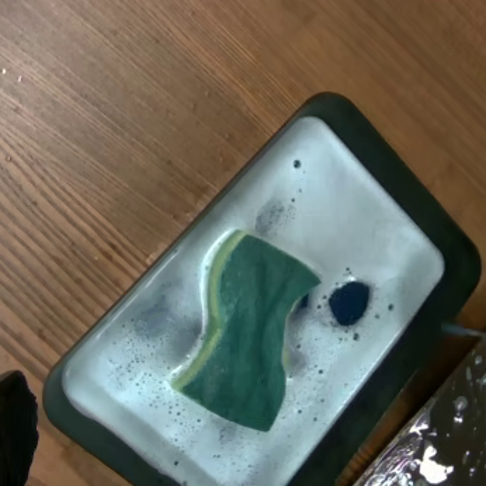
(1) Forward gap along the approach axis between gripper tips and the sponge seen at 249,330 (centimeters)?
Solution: 16.2
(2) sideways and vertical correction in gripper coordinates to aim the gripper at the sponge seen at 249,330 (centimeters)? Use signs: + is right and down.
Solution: -0.8, 11.0
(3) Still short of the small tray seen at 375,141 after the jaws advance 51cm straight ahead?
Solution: No.
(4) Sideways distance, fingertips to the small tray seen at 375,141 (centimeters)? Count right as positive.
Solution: 8.8
